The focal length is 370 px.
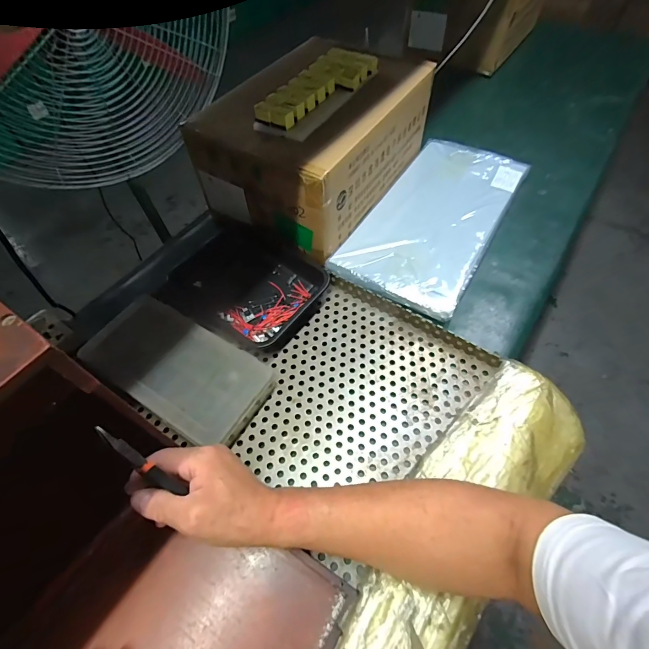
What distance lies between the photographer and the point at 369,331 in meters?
0.55

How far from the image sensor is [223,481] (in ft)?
1.06

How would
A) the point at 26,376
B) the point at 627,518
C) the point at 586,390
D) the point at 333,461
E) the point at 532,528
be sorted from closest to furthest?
1. the point at 26,376
2. the point at 532,528
3. the point at 333,461
4. the point at 627,518
5. the point at 586,390

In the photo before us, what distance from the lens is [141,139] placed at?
114.0cm

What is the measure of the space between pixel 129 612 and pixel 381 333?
0.43 metres

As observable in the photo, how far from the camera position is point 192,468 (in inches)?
13.05

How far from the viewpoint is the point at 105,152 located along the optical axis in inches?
43.46

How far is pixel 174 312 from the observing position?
0.53 metres

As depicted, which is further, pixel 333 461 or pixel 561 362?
pixel 561 362

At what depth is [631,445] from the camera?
1299mm

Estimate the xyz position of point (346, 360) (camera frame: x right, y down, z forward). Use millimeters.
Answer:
(32, 52, 526)

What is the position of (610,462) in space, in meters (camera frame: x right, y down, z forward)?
(0.974, 0.472, 1.248)

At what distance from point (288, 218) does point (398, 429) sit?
37.7 cm

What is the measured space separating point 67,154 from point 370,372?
3.534 feet

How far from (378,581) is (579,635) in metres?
0.17

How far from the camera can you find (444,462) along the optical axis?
1.351ft

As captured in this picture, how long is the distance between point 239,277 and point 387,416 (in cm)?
35.7

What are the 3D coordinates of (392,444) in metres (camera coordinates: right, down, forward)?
(0.085, 0.150, 0.457)

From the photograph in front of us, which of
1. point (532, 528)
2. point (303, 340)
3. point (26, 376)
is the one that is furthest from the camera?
point (303, 340)

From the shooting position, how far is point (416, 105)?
0.69 metres

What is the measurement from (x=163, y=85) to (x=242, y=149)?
29.50 inches

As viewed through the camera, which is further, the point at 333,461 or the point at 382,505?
the point at 333,461

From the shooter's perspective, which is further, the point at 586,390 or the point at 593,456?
the point at 586,390
